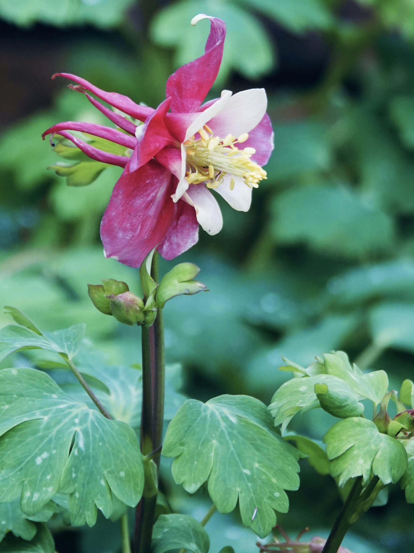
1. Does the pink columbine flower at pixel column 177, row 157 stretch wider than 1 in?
Yes.
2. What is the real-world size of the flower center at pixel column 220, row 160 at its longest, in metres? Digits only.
0.022
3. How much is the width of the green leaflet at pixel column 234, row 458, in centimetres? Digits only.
3.6
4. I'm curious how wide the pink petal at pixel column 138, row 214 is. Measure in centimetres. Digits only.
1.7
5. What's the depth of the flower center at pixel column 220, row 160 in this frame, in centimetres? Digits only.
22.8
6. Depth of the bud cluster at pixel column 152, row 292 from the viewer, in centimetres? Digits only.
21.2
